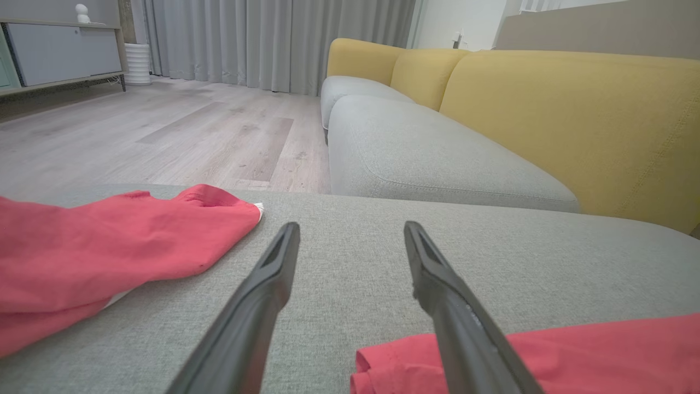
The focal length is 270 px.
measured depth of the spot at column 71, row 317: 14.3 cm.
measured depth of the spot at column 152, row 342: 15.2 cm.
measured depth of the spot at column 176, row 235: 20.3 cm.
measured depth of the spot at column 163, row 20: 281.6 cm.
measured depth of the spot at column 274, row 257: 8.9 cm.
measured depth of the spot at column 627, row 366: 16.3 cm.
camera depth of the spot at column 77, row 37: 164.9 cm.
